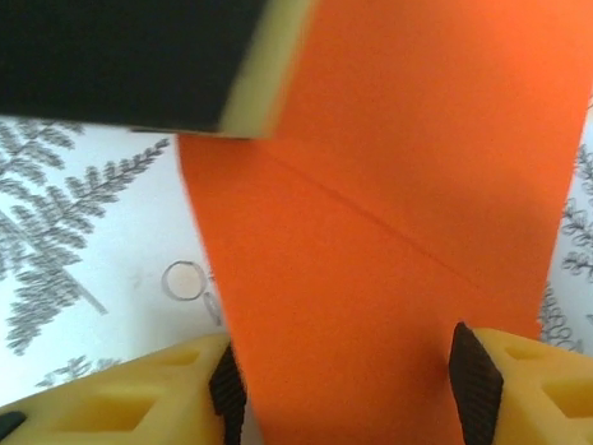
forward reach from the gripper tips to the paper at [420, 189]:
3 cm.
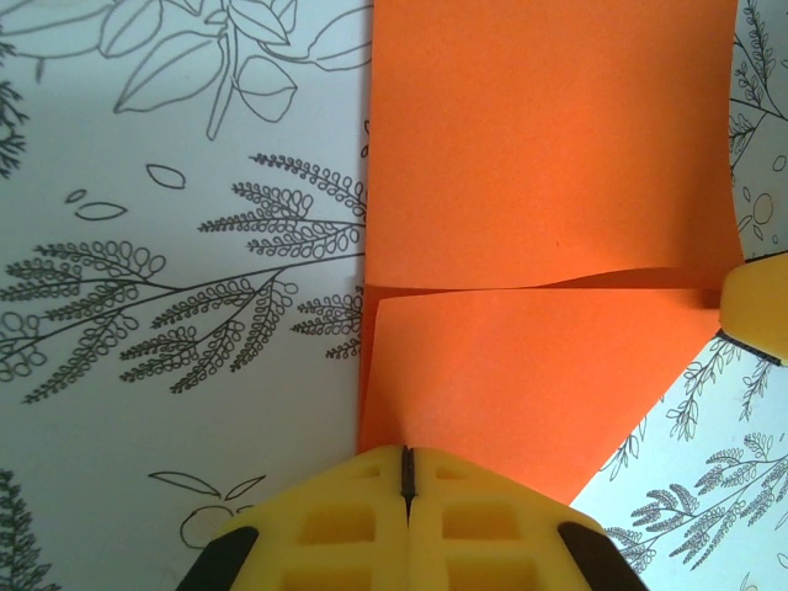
forward reach from the gripper tips to the paper at [542, 222]:
3 cm.
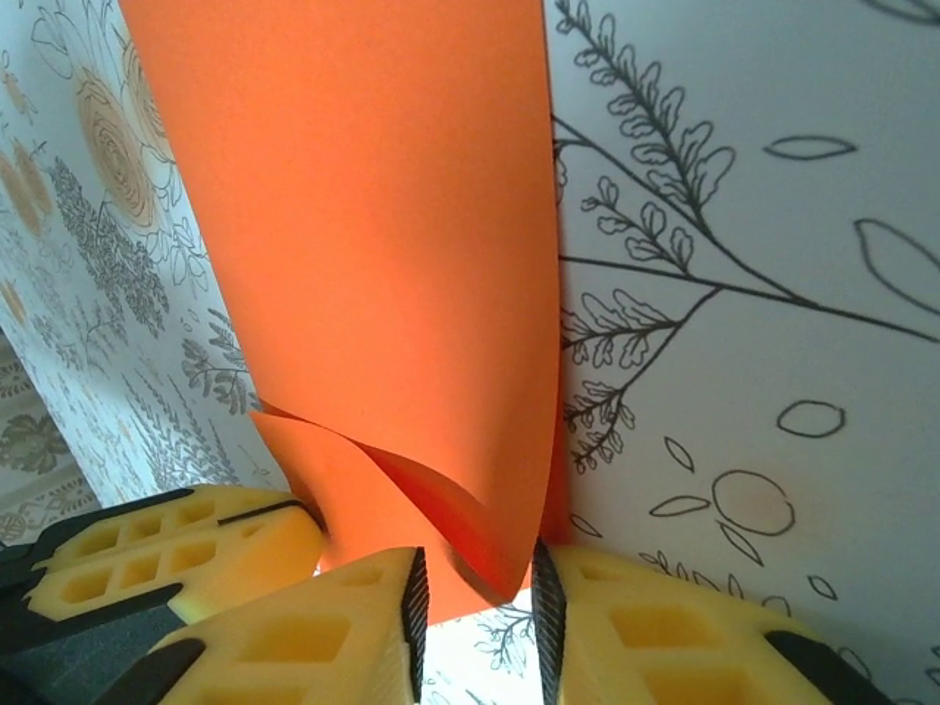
forward reach from the gripper tips to the paper at [382, 265]:
2 cm.
